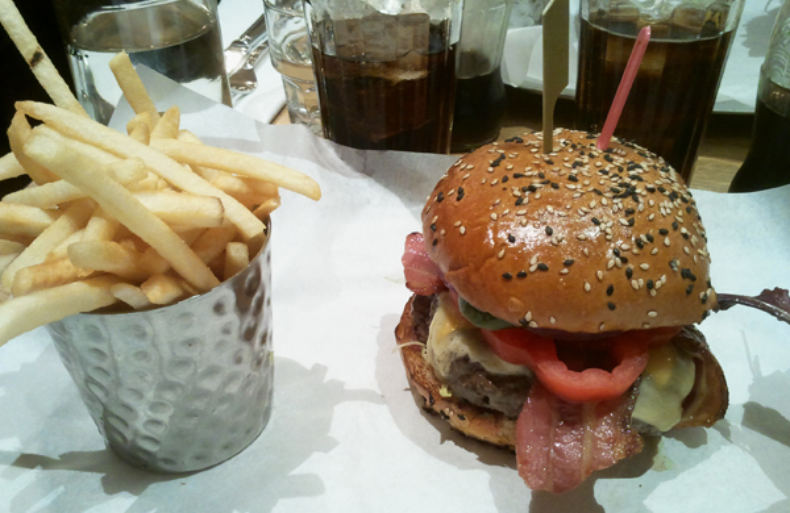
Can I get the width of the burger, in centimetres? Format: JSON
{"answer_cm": 11.4}

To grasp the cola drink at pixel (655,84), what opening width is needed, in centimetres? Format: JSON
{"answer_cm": 7.3}

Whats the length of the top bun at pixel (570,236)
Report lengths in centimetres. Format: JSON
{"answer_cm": 10.2}

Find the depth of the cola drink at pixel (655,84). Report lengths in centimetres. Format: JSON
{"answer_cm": 42.0}

